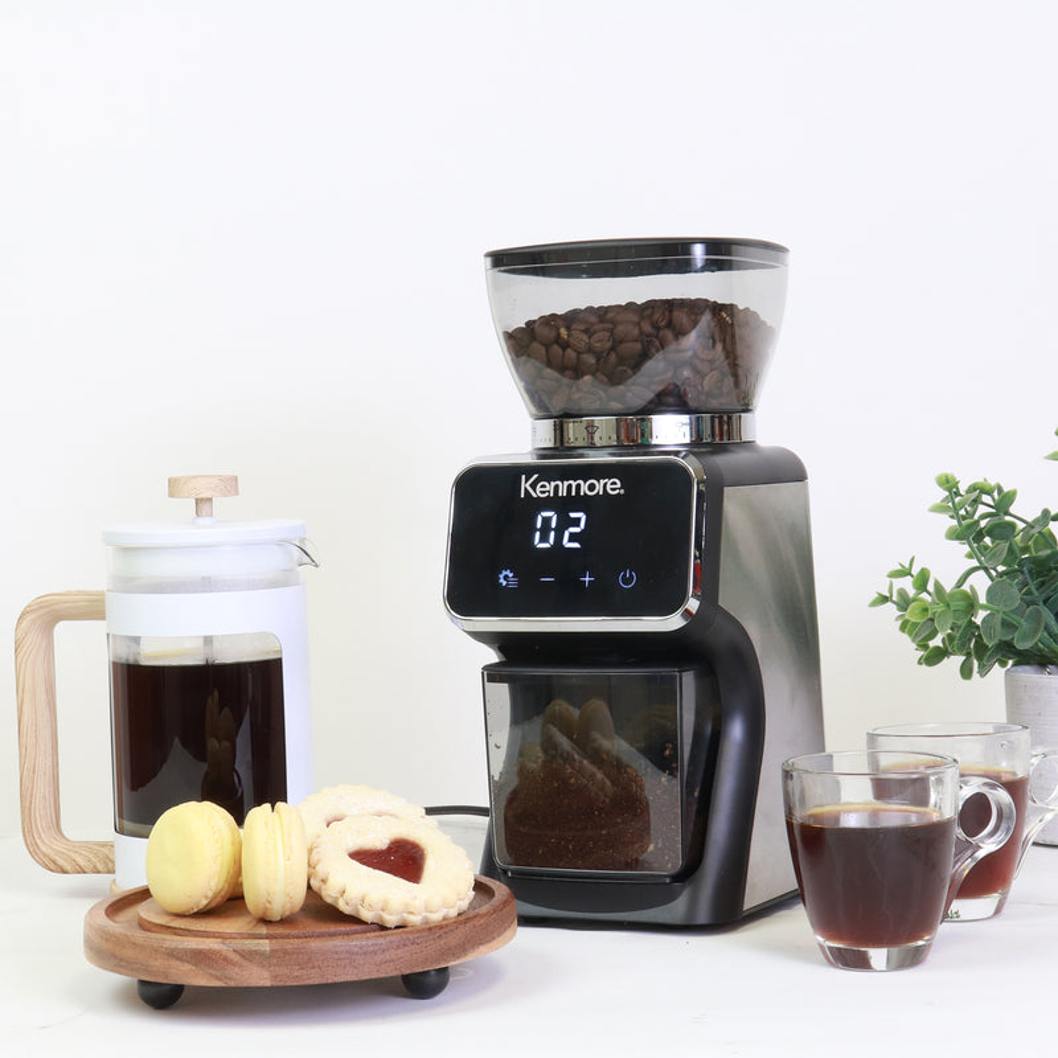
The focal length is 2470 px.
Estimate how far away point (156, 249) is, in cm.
171.4
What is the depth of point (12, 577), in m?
1.709
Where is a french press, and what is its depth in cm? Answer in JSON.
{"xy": [177, 679], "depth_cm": 130.0}
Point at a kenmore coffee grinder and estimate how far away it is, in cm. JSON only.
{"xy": [640, 583], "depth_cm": 122.6}
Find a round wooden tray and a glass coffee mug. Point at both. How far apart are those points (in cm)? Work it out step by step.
Round wooden tray: pixel (287, 943), depth ≈ 109.6 cm
Glass coffee mug: pixel (884, 848), depth ≈ 113.1 cm
Offset in the image plane ≈ 27.2 cm
Depth offset = 113.1 − 109.6 = 3.5 cm
Distance = √(offset in the image plane² + depth offset²) = √(27.2² + 3.5²) = 27.4 cm
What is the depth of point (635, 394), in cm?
128.6
